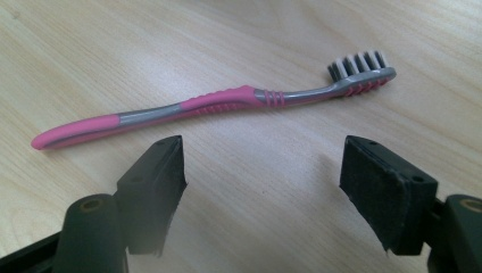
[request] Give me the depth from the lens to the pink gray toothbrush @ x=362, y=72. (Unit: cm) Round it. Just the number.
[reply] 12
